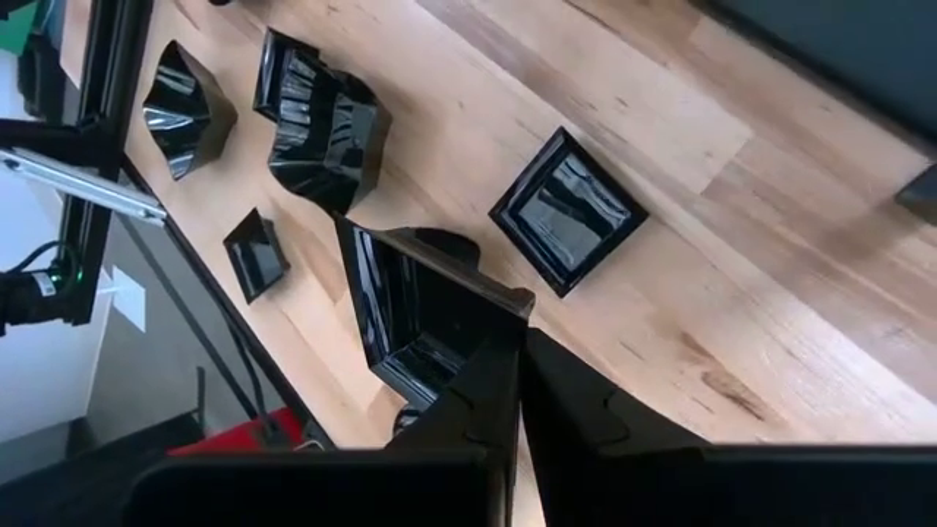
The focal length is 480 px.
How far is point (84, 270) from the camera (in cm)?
60.0
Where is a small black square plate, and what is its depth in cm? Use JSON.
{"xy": [567, 214], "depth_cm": 24.3}
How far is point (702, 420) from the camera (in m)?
0.230
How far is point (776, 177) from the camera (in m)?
0.200
